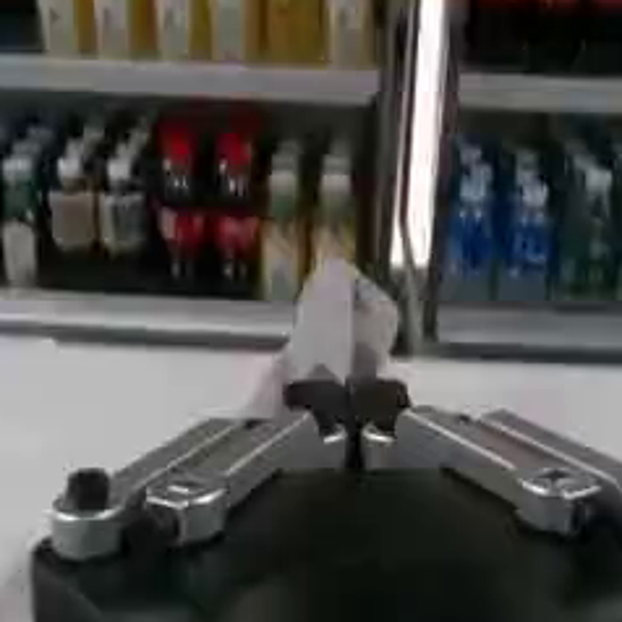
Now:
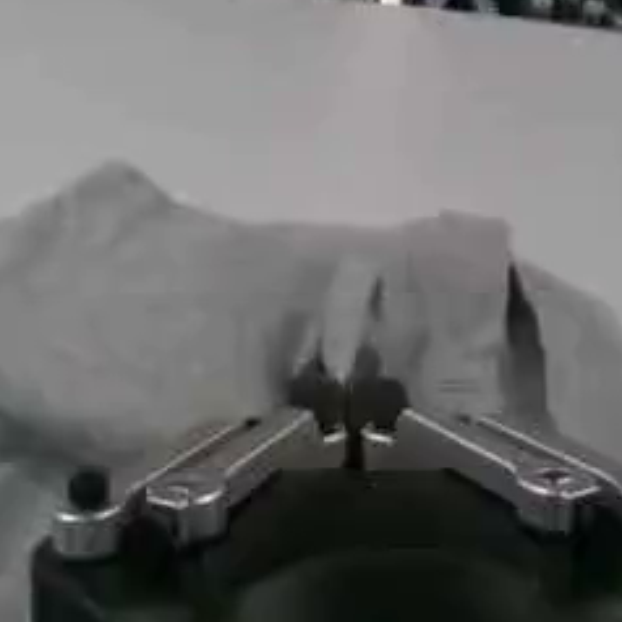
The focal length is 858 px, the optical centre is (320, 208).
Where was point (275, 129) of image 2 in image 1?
out of view
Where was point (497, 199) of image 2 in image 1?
out of view
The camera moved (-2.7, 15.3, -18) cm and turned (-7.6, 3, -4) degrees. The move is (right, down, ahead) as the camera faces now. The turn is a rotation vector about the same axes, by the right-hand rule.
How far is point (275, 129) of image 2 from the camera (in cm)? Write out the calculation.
Same point in image 1: out of view, so can't triangulate
Estimated depth ≈ 37.4 cm
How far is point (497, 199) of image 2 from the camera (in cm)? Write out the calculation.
Same point in image 1: out of view, so can't triangulate
Estimated depth ≈ 35.1 cm
